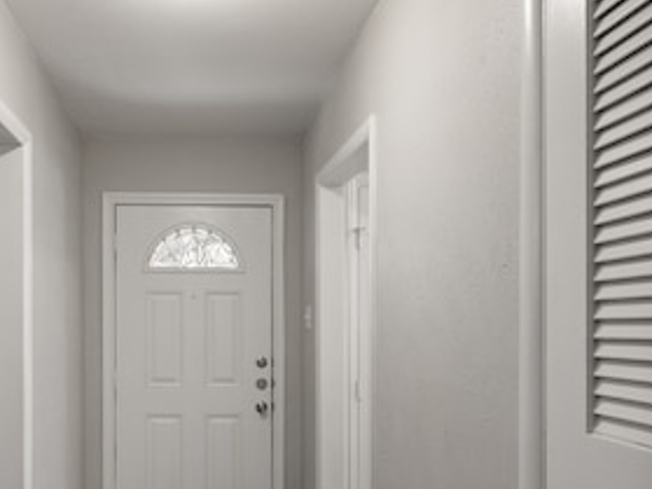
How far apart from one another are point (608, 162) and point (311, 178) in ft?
8.77

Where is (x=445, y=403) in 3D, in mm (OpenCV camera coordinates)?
(277, 389, 1820)

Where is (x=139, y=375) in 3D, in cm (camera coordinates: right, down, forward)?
(-104, 73, 388)

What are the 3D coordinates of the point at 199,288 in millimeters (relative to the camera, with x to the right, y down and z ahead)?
(-710, 248, 4012)

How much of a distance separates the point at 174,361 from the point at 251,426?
571mm

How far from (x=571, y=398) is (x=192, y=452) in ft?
9.97

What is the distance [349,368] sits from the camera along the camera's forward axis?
11.9 ft

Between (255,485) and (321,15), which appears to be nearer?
(321,15)

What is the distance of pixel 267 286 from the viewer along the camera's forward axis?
4103mm

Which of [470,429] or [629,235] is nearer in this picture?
[629,235]

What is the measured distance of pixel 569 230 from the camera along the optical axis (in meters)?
1.26

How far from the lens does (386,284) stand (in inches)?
93.2

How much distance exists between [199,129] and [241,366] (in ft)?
4.31

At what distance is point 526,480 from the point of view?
1337 mm

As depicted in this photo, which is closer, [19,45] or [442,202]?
[442,202]

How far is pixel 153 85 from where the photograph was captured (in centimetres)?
318

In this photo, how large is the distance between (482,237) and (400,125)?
2.42ft

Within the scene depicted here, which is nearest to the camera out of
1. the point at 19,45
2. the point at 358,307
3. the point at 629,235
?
the point at 629,235

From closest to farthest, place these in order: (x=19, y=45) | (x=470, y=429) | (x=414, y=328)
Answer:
(x=470, y=429) < (x=414, y=328) < (x=19, y=45)

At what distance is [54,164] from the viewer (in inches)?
123

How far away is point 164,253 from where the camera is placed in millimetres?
4007

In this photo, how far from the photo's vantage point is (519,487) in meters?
1.36

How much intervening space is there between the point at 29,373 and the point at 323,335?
59.9 inches
